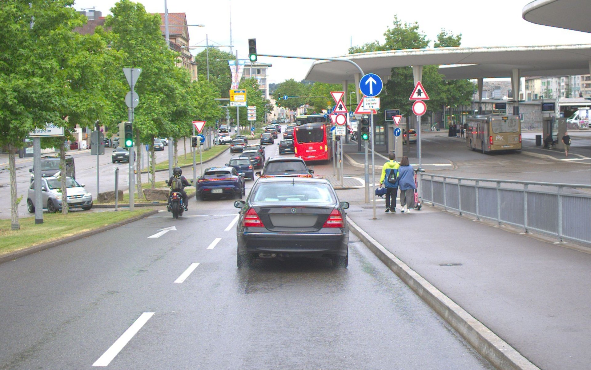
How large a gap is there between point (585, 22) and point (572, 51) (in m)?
30.0

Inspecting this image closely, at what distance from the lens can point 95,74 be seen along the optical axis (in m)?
32.4

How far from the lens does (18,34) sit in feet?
82.0

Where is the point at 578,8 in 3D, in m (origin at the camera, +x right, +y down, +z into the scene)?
(10.51, -6.33, 38.92)

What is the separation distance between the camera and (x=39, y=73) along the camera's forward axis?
25108 millimetres

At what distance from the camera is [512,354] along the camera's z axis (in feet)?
26.5

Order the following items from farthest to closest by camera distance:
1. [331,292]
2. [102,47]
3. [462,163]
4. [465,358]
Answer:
1. [462,163]
2. [102,47]
3. [331,292]
4. [465,358]

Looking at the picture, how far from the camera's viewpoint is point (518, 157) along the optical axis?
7899cm

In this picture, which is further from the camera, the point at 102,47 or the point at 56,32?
the point at 102,47

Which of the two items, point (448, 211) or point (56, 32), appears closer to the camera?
point (56, 32)

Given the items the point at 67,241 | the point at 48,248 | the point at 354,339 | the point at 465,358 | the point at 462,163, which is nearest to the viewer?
the point at 465,358

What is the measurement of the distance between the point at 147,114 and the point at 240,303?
107ft

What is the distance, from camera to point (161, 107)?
144ft

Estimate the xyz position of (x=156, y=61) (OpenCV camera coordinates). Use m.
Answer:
(-5.71, -4.95, 43.92)

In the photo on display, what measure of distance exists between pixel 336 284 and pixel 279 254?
49.5 inches

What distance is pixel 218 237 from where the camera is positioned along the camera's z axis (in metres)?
23.4

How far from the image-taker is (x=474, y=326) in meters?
9.37

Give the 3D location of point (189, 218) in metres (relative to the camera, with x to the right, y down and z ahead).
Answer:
(-3.18, 1.11, 32.17)

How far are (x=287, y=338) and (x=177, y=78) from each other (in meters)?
35.8

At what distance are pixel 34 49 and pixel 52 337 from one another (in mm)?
17083

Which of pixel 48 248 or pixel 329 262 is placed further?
pixel 48 248

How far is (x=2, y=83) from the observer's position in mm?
25212

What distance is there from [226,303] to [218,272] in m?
3.56
